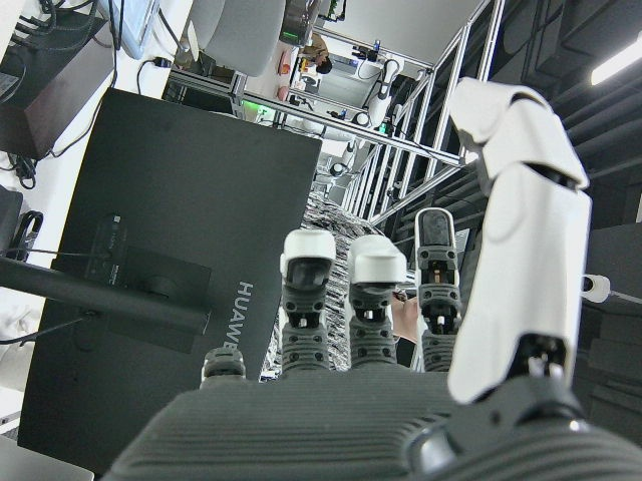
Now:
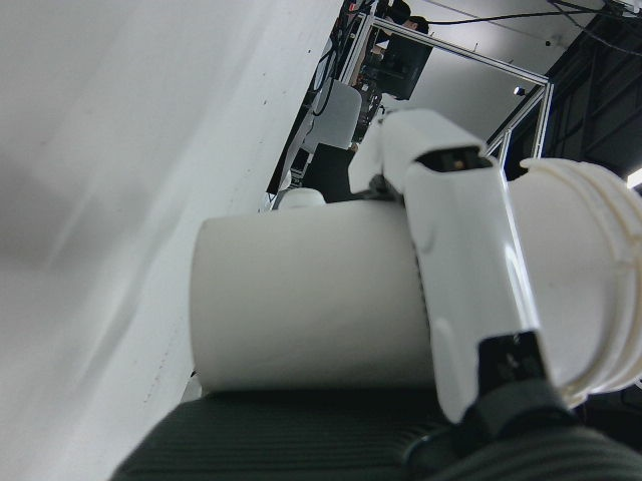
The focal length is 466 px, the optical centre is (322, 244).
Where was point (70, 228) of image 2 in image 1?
out of view
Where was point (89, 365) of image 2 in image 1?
out of view
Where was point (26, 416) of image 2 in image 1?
out of view
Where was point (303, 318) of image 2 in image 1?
out of view
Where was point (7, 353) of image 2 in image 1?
out of view
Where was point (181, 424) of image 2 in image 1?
on the gripper
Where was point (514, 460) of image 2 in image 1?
on the gripper
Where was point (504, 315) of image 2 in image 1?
moved
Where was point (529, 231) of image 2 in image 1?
out of view
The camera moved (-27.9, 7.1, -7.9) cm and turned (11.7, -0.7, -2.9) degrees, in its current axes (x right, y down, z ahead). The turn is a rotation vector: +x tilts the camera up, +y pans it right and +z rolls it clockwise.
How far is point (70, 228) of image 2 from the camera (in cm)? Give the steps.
Same point in image 1: out of view, so can't triangulate
Estimated depth ≈ 16.3 cm
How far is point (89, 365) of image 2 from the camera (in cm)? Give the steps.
Same point in image 1: out of view, so can't triangulate
Estimated depth ≈ 21.9 cm
